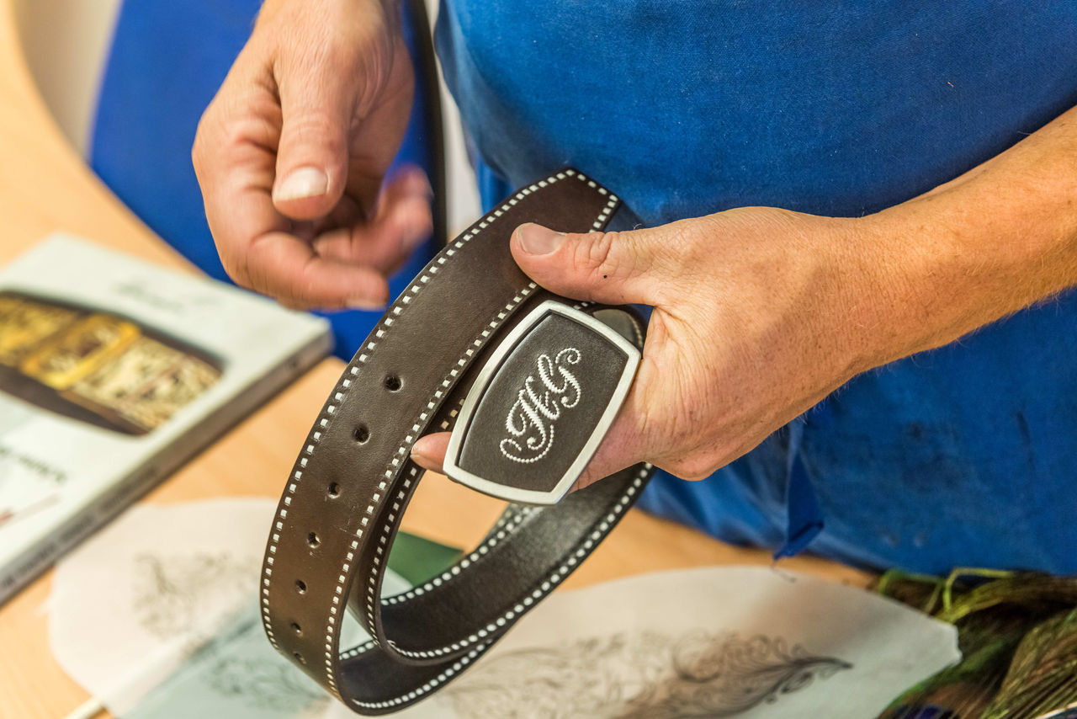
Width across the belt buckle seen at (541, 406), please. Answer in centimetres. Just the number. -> 4.4
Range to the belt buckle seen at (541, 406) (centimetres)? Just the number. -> 38.0
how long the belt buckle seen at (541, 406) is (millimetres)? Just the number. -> 66
